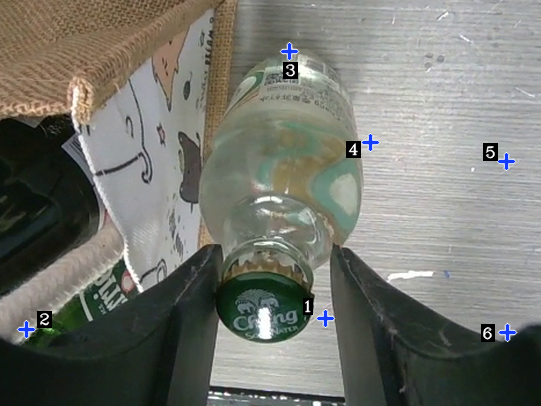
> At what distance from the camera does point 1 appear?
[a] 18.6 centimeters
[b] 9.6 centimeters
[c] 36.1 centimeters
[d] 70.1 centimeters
[c] 36.1 centimeters
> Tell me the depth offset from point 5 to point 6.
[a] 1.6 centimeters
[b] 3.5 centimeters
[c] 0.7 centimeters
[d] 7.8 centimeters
[d] 7.8 centimeters
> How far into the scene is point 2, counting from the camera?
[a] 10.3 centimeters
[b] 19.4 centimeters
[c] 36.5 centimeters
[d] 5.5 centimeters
[a] 10.3 centimeters
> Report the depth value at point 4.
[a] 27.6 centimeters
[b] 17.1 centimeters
[a] 27.6 centimeters
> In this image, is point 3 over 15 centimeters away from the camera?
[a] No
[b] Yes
[b] Yes
